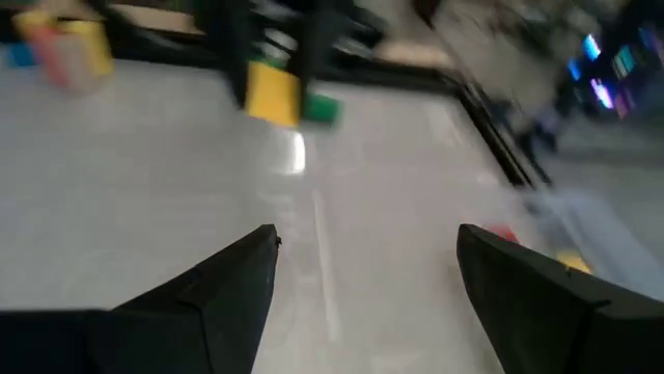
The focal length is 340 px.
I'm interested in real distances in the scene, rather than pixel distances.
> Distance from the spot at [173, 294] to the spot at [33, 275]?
approx. 291 millimeters
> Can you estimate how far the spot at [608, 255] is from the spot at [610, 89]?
approx. 2788 millimeters
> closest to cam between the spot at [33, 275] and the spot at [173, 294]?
the spot at [173, 294]
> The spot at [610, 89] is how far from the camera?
approx. 2374 millimeters
